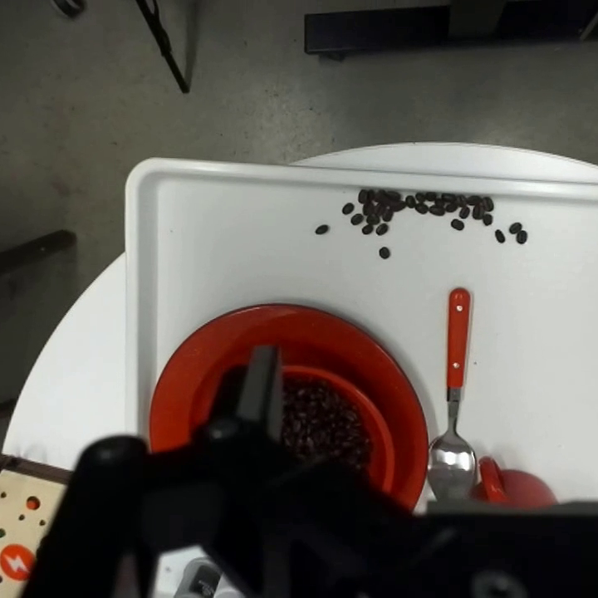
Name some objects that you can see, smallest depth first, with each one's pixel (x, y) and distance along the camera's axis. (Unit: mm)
1. red bowl: [380, 468], 523 mm
2. red plate: [182, 399], 563 mm

